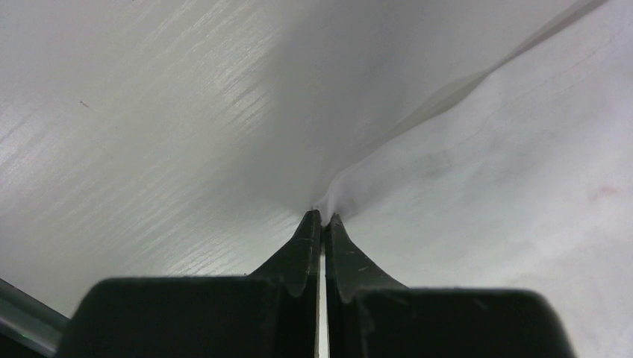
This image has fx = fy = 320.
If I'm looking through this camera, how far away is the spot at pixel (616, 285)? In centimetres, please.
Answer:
17.5 cm.
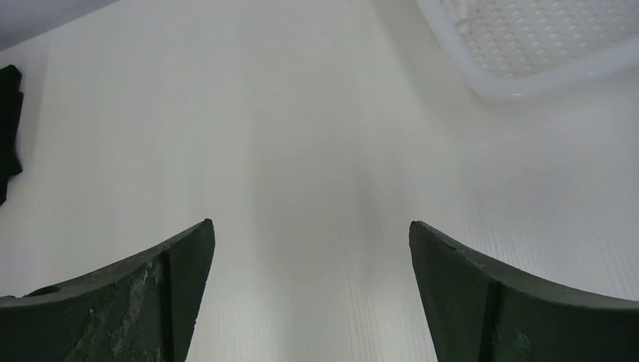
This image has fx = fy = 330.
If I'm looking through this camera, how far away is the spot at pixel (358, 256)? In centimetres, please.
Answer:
31.0 cm.
